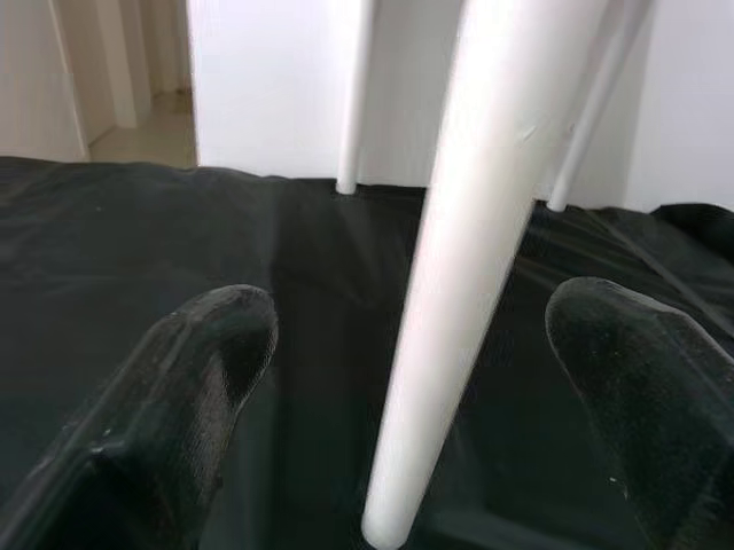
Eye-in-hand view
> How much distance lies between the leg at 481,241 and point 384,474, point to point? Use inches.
5.1 inches
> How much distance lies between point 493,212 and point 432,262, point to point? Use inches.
1.0 inches
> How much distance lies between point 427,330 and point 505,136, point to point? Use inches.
2.9 inches
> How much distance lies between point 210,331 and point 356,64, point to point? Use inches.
22.4 inches
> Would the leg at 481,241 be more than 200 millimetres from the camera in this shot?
no
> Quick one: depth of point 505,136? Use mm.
128 millimetres
